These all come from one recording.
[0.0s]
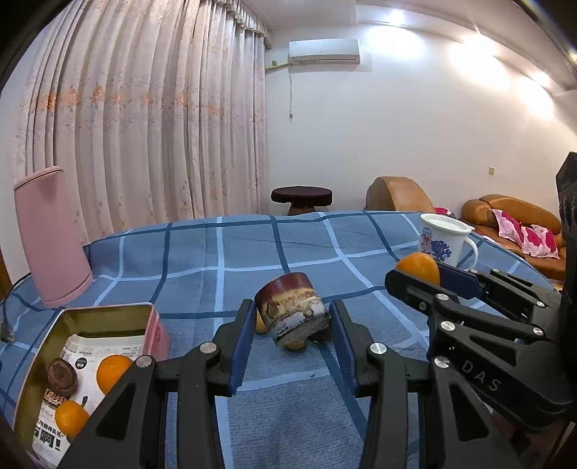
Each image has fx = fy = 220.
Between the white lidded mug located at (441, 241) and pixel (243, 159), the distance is 2082 mm.
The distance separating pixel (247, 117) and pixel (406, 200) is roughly 1703 mm.
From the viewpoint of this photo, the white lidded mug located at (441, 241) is 290 mm away.
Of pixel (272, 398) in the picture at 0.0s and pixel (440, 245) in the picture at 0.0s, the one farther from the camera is pixel (440, 245) in the picture at 0.0s.
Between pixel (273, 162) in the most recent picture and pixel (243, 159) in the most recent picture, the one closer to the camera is pixel (243, 159) in the most recent picture.
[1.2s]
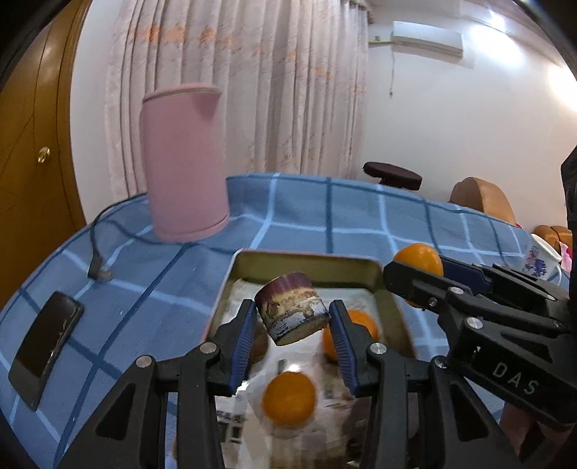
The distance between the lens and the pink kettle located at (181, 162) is 253 mm.
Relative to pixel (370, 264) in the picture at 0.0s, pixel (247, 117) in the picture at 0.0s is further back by 1565 mm.
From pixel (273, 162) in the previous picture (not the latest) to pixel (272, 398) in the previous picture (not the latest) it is 2635 mm.
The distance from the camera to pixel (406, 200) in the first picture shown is 1231 mm.
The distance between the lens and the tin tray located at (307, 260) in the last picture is 225 mm.
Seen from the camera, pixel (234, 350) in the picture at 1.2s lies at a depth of 77 mm.
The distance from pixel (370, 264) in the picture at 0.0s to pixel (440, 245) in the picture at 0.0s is 125 mm.
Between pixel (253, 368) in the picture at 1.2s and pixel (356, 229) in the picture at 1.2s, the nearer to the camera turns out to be pixel (253, 368) in the picture at 1.2s.
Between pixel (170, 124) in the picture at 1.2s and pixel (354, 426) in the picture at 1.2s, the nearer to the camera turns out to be pixel (354, 426) in the picture at 1.2s.
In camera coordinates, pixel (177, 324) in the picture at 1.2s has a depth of 182 mm.
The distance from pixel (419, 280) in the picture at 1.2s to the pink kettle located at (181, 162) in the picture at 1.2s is 292 mm.
